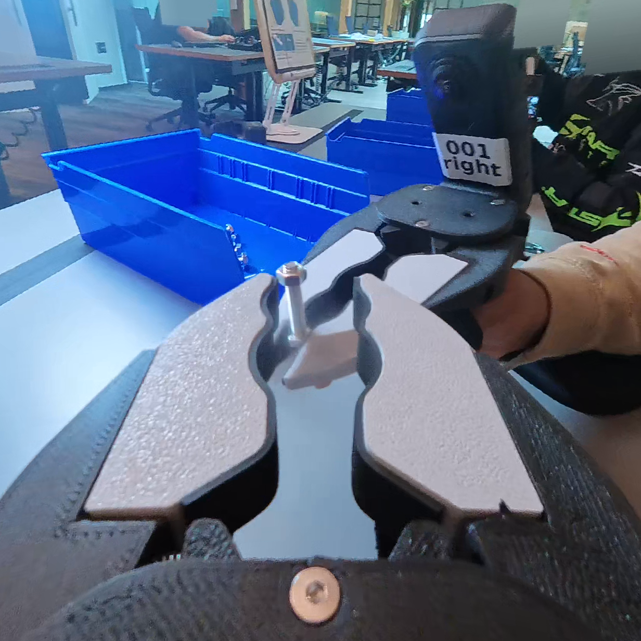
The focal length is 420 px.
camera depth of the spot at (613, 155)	80.1 cm
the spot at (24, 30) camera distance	387.6 cm
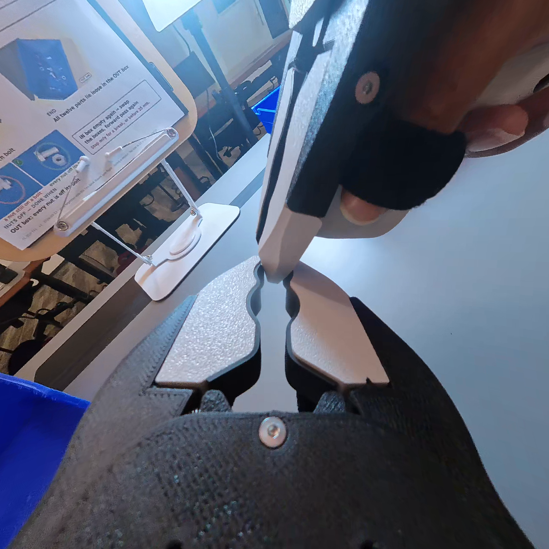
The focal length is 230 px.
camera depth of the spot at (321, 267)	26.7 cm
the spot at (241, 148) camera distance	219.7 cm
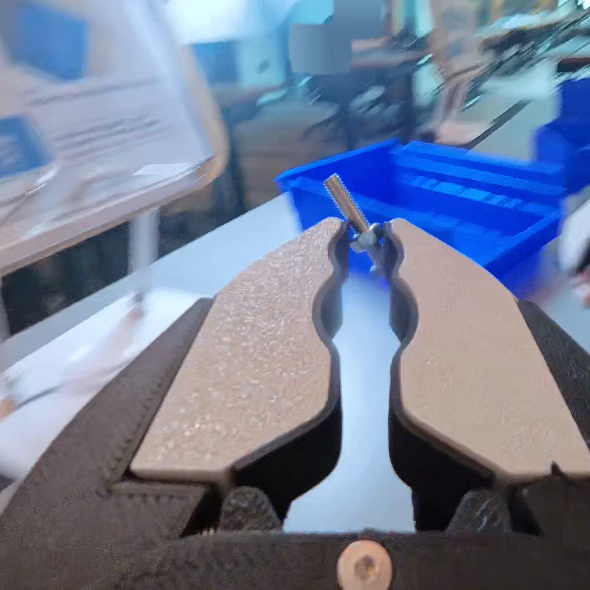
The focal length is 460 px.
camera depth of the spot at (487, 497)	5.9 cm
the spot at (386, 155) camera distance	69.1 cm
